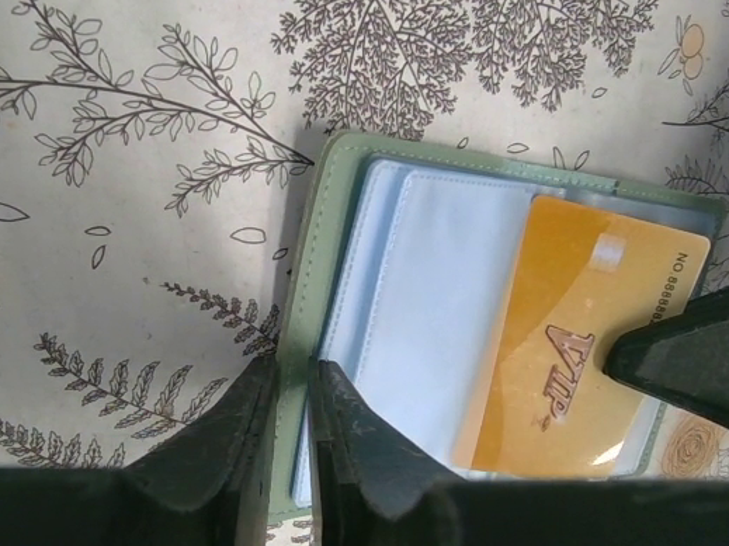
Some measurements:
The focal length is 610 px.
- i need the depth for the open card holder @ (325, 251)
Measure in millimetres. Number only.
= 146
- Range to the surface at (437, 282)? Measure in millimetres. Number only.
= 163
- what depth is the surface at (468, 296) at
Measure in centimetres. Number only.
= 17.0
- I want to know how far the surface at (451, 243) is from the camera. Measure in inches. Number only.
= 6.4
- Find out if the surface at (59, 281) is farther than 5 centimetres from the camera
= Yep
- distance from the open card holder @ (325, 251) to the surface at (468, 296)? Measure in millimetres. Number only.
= 46
